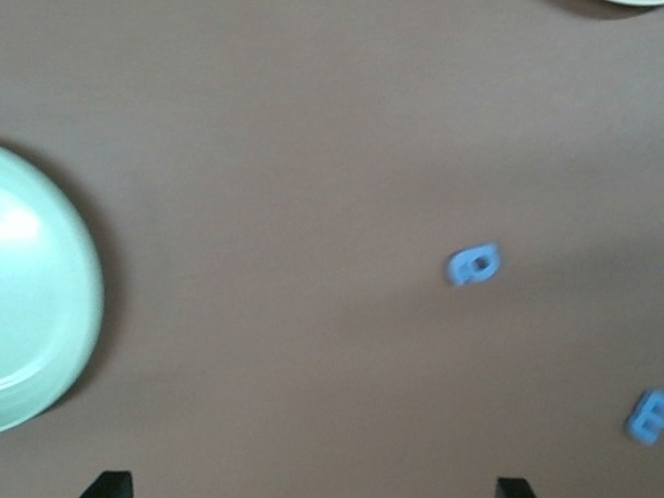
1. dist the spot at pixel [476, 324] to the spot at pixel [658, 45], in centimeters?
In the real scene, the spot at pixel [476, 324] and the spot at pixel [658, 45] are separated by 23.2 centimetres, point to point.
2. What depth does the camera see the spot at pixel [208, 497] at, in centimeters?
Relative to the camera, the spot at pixel [208, 497] sits at a depth of 44.6 centimetres.
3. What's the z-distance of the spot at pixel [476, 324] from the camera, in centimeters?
Looking through the camera, the spot at pixel [476, 324] is about 44.1 centimetres away.
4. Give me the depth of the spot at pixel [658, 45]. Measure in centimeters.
The distance between the lens and the spot at pixel [658, 45] is 42.3 centimetres.
